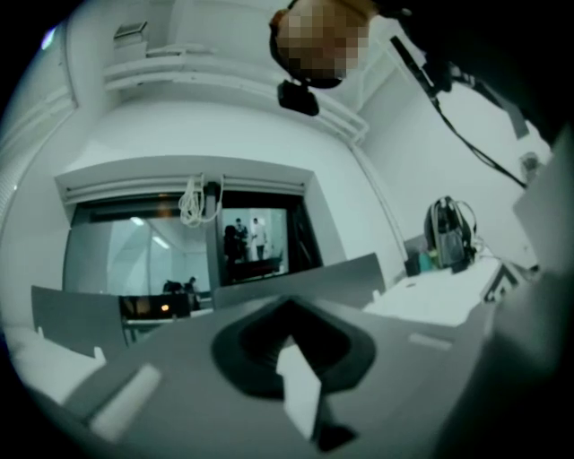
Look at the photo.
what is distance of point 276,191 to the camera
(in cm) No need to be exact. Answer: 108 centimeters
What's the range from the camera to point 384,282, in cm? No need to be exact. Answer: 64 centimeters
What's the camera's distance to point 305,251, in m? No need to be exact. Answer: 1.17 meters
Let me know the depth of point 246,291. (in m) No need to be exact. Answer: 0.39 meters
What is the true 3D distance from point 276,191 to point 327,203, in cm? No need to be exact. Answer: 42 centimeters
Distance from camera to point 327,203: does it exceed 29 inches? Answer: Yes
